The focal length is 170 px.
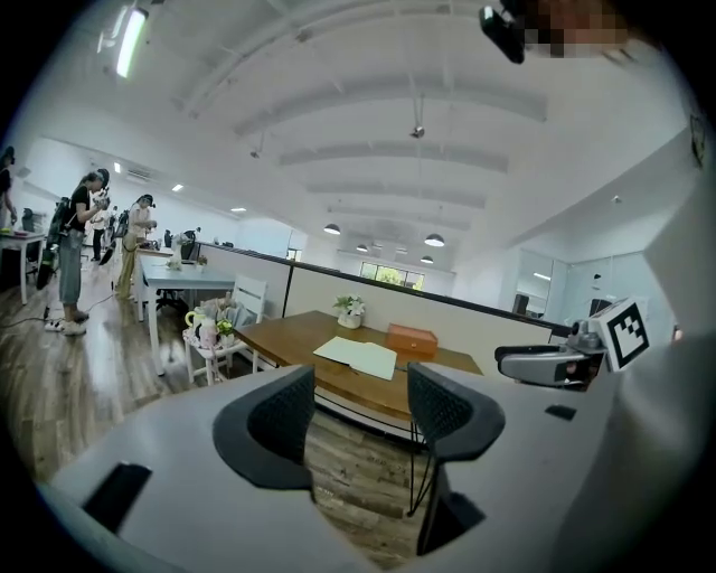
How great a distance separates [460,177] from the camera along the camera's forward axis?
9.601 ft

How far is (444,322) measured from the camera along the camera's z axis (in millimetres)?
864

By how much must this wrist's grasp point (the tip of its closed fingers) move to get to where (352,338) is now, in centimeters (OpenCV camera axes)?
(-5.2, 21.3, 66.1)

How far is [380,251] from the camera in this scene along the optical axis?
5880 mm

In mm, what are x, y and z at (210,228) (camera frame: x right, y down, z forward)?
(-3837, -1354, 3313)

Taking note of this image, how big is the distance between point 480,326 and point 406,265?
4.947 m

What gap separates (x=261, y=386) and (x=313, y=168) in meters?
4.794

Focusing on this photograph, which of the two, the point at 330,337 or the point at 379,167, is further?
the point at 379,167

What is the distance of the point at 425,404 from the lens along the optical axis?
8.9 centimetres

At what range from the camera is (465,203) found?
3618 mm

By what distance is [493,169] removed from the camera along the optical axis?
241.6cm

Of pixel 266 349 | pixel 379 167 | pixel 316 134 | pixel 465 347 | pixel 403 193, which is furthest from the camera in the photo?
pixel 403 193

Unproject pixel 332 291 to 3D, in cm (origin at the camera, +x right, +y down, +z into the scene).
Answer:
(-19.1, 6.1, 107.8)

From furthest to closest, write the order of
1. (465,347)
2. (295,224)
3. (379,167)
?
(295,224) > (379,167) > (465,347)

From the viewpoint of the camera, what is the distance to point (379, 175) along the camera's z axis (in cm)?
358.3

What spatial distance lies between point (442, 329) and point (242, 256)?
1.741 metres

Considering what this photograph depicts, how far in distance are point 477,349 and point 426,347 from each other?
0.336 m

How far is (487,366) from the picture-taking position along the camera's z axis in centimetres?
76.6

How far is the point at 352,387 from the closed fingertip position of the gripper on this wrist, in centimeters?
38.8

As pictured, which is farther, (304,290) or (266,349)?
(304,290)

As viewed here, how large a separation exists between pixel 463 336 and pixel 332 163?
13.925 feet

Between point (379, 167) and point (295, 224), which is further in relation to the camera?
point (295, 224)

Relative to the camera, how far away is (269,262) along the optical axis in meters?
1.268

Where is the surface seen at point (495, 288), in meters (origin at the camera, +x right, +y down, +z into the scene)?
(2.751, 0.126, 2.966)

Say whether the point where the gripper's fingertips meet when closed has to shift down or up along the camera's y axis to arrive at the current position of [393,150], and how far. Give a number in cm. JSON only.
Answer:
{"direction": "up", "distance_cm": 269.4}

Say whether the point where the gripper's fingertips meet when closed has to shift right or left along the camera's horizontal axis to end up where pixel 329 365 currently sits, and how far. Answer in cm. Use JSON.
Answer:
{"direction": "left", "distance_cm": 11.3}

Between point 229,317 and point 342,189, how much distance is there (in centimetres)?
453.9
